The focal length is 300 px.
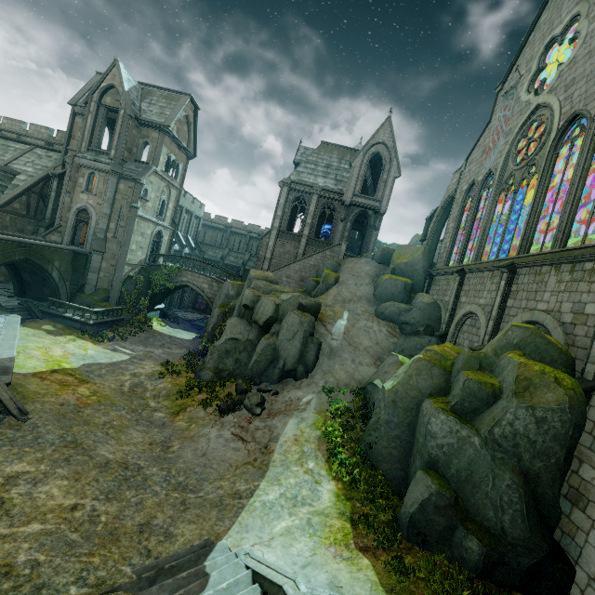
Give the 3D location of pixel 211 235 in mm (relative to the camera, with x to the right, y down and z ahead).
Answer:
(-15031, -10806, 52000)

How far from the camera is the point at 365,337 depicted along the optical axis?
19734mm

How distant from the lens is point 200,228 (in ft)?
155

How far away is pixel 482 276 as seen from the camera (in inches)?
691

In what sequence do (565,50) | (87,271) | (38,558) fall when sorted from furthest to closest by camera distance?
(87,271) → (565,50) → (38,558)

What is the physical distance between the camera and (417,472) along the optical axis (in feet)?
31.7

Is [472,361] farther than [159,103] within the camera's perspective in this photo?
No

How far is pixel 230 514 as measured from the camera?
9680 mm

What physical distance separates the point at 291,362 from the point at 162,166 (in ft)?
80.6

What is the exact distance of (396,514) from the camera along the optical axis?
391 inches

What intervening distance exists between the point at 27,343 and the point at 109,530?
51.2 ft

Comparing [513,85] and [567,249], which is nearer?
[567,249]

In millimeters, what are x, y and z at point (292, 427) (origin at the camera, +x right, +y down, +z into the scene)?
(-239, 6062, 13906)

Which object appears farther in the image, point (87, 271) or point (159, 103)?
point (159, 103)

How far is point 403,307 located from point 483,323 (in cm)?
619

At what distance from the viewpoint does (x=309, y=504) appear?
10.4 meters

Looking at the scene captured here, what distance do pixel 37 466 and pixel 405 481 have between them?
41.4 feet

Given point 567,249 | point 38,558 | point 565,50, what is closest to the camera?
point 38,558

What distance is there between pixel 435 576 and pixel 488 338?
35.3 feet

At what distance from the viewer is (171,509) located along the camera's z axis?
31.2 ft

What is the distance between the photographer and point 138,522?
8695mm

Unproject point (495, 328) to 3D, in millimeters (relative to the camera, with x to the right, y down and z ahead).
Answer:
(9873, 1556, 14867)

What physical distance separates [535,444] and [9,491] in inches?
586
